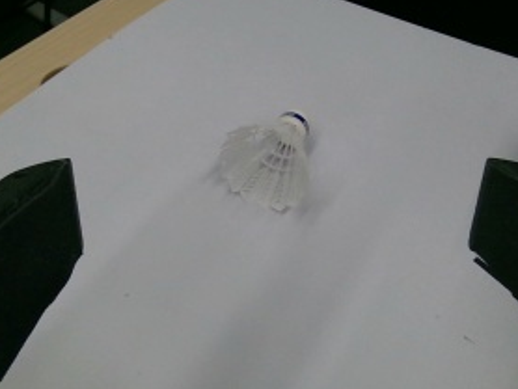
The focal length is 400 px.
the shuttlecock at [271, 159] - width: 6.5 centimetres
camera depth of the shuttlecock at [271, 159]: 30.7 centimetres
